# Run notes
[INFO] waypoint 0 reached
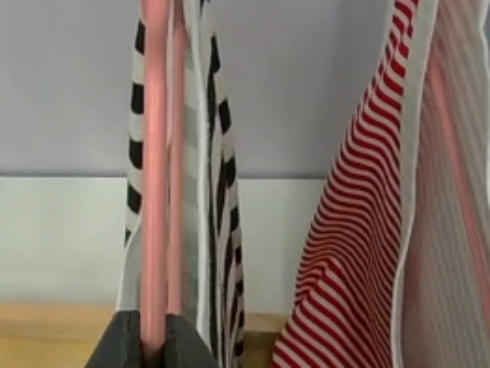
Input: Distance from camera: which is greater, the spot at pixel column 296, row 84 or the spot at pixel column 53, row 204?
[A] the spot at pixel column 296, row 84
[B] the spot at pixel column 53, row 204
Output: [B] the spot at pixel column 53, row 204
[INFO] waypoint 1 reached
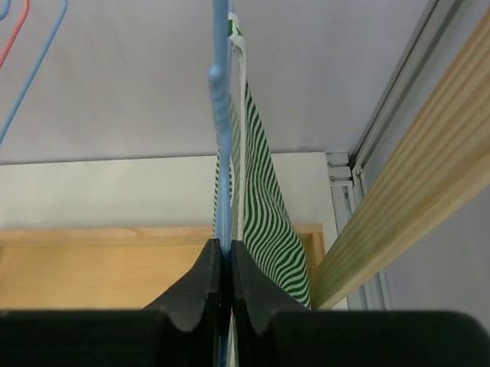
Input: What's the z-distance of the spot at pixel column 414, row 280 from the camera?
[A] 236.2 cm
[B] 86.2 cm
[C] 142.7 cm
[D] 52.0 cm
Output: [D] 52.0 cm
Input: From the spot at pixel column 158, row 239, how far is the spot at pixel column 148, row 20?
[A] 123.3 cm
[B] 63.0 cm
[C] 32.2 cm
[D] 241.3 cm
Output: [C] 32.2 cm
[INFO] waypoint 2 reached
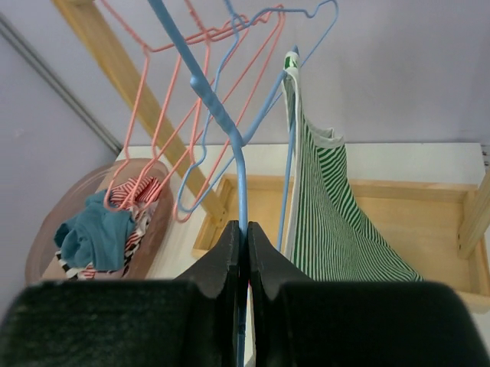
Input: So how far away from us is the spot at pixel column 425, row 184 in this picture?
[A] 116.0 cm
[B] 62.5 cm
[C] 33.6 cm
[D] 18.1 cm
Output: [B] 62.5 cm
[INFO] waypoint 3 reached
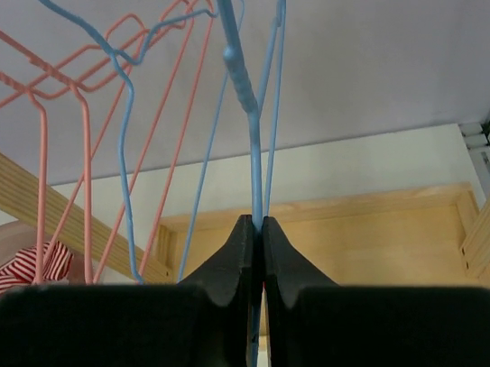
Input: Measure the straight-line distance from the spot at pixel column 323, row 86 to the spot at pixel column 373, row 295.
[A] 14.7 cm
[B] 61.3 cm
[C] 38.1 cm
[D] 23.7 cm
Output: [B] 61.3 cm
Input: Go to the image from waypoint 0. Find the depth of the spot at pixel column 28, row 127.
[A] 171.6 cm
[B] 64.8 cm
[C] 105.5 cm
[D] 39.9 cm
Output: [B] 64.8 cm
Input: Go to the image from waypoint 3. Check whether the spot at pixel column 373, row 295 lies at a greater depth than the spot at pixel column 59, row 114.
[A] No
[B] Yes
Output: [A] No
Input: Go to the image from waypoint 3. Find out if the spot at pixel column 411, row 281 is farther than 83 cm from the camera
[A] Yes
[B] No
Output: [B] No
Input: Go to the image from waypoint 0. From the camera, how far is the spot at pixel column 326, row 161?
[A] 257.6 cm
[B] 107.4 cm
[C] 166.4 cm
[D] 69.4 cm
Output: [D] 69.4 cm
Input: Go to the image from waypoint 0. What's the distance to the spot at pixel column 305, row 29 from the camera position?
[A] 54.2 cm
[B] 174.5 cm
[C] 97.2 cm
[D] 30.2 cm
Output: [A] 54.2 cm
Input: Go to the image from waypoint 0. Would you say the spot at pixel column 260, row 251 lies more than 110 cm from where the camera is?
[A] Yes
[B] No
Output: [B] No
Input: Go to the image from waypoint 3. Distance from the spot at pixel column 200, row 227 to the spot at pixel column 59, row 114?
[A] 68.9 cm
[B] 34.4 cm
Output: [B] 34.4 cm
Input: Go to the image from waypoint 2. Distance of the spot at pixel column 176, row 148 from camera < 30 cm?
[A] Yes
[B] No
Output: [B] No
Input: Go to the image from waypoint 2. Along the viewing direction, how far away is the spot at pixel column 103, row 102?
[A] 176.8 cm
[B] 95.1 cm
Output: [B] 95.1 cm
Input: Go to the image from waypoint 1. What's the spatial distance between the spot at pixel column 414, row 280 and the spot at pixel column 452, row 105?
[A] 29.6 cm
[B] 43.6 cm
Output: [B] 43.6 cm
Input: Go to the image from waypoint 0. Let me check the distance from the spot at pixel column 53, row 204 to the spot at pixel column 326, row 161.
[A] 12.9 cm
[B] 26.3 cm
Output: [B] 26.3 cm
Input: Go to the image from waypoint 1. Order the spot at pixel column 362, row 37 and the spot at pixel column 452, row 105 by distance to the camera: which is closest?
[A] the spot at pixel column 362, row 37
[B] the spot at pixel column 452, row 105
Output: [B] the spot at pixel column 452, row 105
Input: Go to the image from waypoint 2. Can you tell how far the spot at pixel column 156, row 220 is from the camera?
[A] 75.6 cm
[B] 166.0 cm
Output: [A] 75.6 cm
